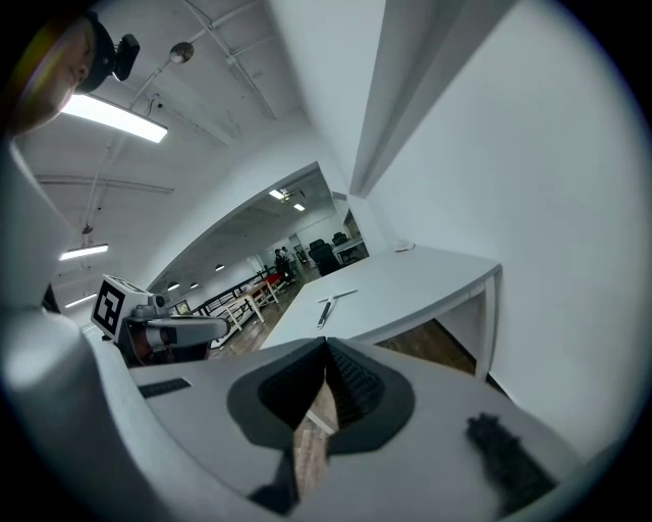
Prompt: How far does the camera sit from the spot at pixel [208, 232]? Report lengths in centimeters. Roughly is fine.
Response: 246 centimeters

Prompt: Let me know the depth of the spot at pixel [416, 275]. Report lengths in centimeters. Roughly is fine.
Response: 63 centimeters

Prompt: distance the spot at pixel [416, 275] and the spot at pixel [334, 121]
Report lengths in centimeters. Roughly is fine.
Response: 123 centimeters

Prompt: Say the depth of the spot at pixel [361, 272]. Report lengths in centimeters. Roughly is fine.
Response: 105 centimeters

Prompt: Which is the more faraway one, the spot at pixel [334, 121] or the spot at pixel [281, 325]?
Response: the spot at pixel [334, 121]

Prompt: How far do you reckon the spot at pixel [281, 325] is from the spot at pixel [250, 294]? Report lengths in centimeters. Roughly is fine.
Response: 305 centimeters

